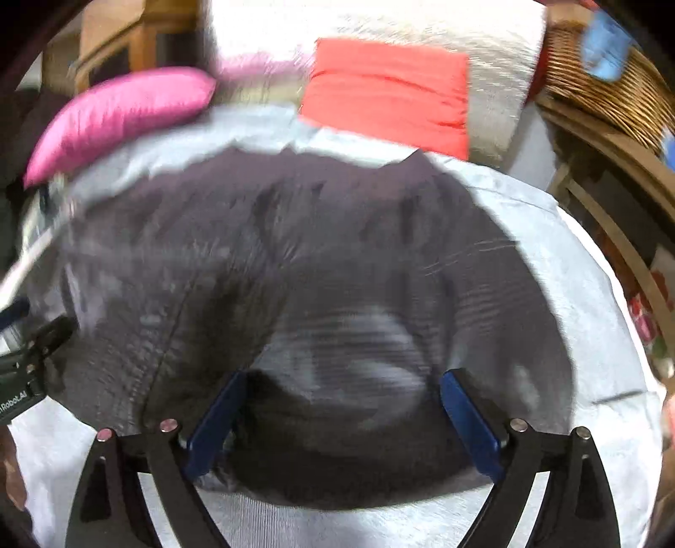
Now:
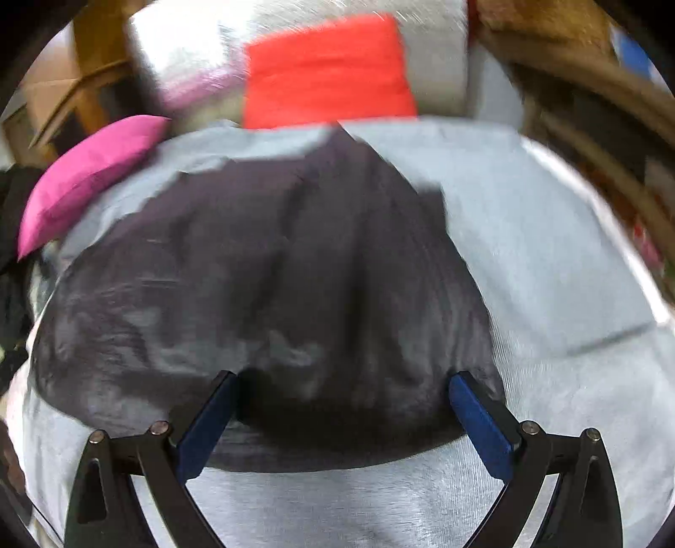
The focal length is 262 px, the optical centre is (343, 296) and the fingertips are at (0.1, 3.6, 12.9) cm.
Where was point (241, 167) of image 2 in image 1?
[313, 158]
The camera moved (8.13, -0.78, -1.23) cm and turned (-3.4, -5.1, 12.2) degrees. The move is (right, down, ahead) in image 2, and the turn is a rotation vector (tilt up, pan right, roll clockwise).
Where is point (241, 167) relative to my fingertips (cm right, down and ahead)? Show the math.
Match in image 1: (313, 158)
Lens distortion: too large to triangulate
Estimated depth ~ 26.9 cm
Right of the camera ~ -12.1 cm
Down from the camera ~ -15.5 cm
Offset = (right, down, depth) - fingertips = (-12.1, -15.5, 26.9) - (0.1, 3.6, 12.9) = (-12.2, -19.1, 14.0) cm
Between the fingers? no
